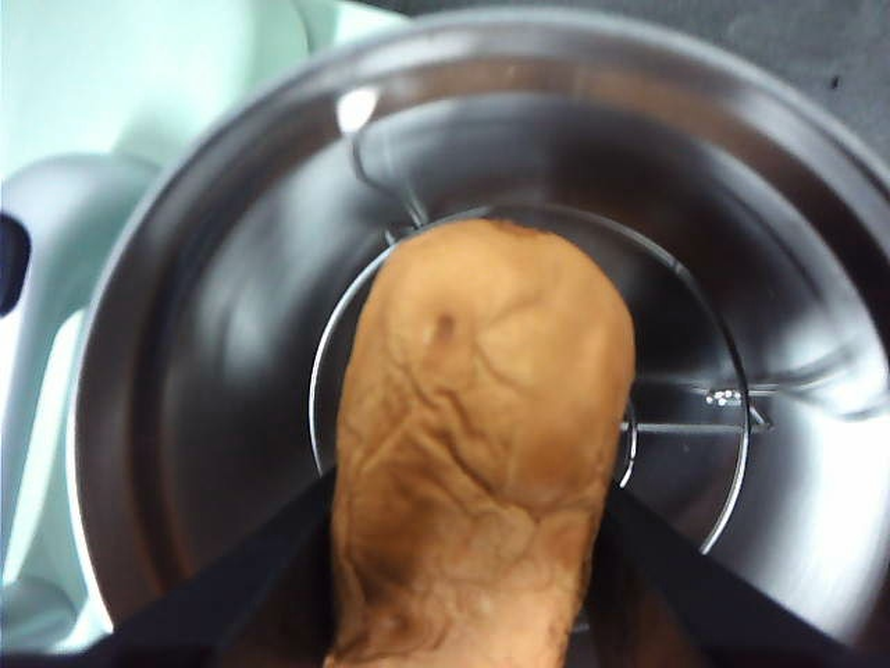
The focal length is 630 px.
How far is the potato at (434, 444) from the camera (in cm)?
9.5
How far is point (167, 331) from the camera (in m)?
0.13
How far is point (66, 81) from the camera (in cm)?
21.0
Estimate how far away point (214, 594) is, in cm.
7.7
